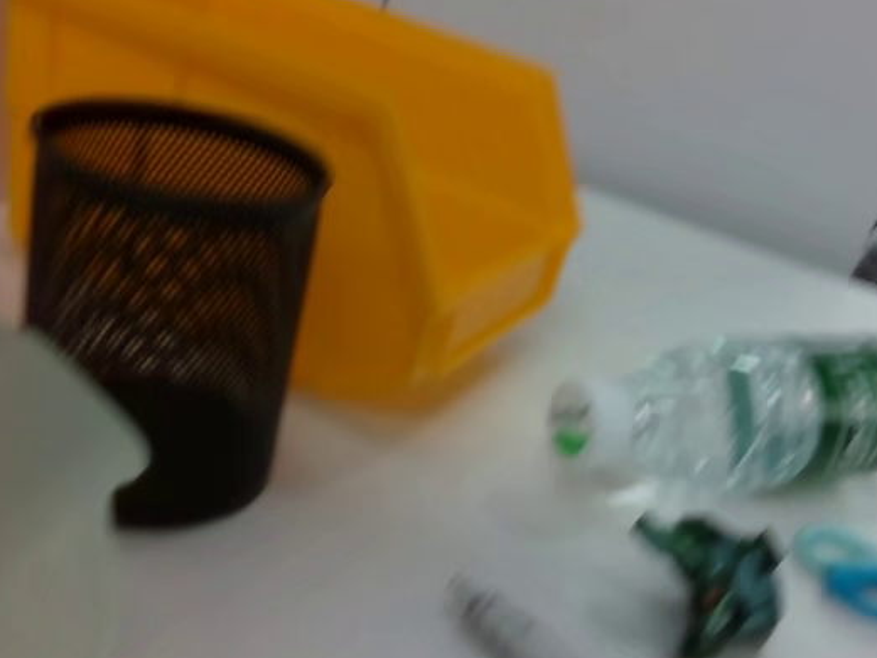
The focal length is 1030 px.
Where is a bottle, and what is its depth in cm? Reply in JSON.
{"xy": [746, 415], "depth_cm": 38.2}
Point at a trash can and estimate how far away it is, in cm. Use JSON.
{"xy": [172, 230], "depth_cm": 26.5}
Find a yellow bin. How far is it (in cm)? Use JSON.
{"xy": [435, 129], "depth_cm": 46.7}
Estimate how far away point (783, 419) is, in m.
0.39
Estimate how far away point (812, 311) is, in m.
0.65
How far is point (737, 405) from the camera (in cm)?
38.2
